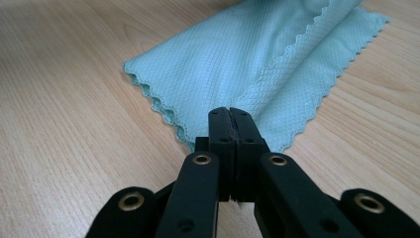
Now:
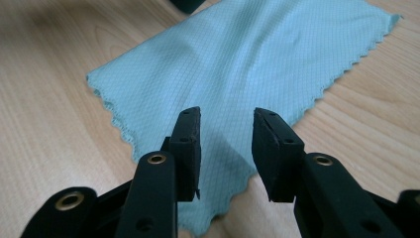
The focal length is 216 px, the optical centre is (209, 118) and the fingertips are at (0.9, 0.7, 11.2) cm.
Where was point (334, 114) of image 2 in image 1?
[352, 100]
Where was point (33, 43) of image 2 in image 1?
[66, 38]
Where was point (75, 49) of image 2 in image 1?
[108, 44]
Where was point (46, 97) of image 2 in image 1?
[85, 86]
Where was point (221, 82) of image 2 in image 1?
[246, 69]
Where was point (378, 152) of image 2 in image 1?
[396, 132]
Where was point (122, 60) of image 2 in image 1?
[152, 53]
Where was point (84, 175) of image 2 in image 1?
[132, 153]
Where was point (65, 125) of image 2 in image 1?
[108, 110]
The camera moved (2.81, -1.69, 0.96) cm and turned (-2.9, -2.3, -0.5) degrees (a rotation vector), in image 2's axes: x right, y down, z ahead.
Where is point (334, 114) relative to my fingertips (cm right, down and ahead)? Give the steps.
In image 1: (352, 100)
Lens distortion: small
Without the rotation = (352, 100) rotated by (2.9, 2.3, 0.5) degrees = (366, 90)
Parallax in x = 366 − 334 = 32 px
Pixels from centre = 366 − 209 = 157 px
Depth = (focal length × move right − pixels from centre × move ahead) / parallax = (216 × 2.81 − 157 × 0.96) / 32 = (606.96 − 150.72) / 32 = 456.24 / 32 = 14.3 cm
Right of the camera = (x − centre x) × depth / focal length = (334 − 209) × 14.3 / 216 = 8.3 cm
Down from the camera = (y − centre y) × depth / focal length = (114 − 118) × 14.3 / 216 = -0.3 cm
From the fingertips = (right, down, depth) − fingertips = (8.3, -0.3, 14.3) − (0.9, 0.7, 11.2) = (7.4, -1.0, 3.1) cm
If I closed now, would that point be between the fingertips? no
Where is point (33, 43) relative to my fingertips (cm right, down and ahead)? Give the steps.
In image 1: (66, 38)
Lens distortion: small
Without the rotation = (66, 38) rotated by (2.9, 2.3, 0.5) degrees = (76, 26)
Parallax in x = 76 − 33 = 43 px
Pixels from centre = 76 − 209 = -133 px
Depth = (focal length × move right − pixels from centre × move ahead) / parallax = (216 × 2.81 − (-133) × 0.96) / 43 = (606.96 − (-127.68)) / 43 = 734.64 / 43 = 17.1 cm
Right of the camera ≈ -14.1 cm
Down from the camera ≈ -6.1 cm
From the fingertips = (right, down, depth) − fingertips = (-14.1, -6.1, 17.1) − (0.9, 0.7, 11.2) = (-15.0, -6.8, 5.9) cm
If I closed now, would that point be between the fingertips? no
